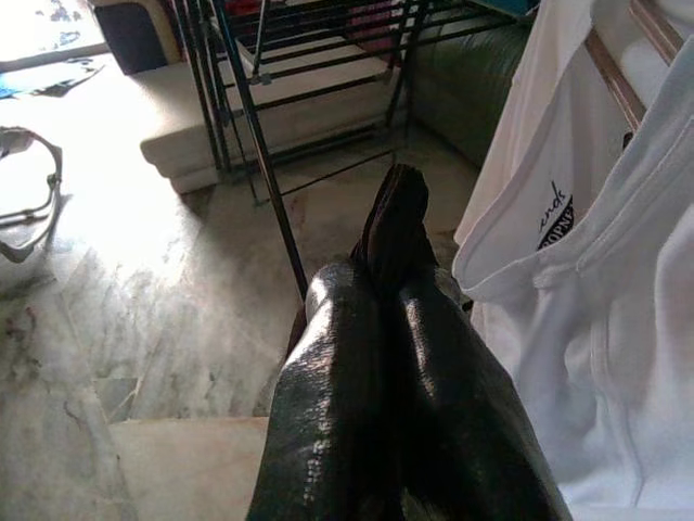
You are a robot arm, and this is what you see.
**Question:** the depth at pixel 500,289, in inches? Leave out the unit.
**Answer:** 11.6

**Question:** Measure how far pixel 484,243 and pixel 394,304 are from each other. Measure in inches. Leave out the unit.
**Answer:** 10.5

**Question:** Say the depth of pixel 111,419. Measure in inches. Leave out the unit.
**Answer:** 31.9

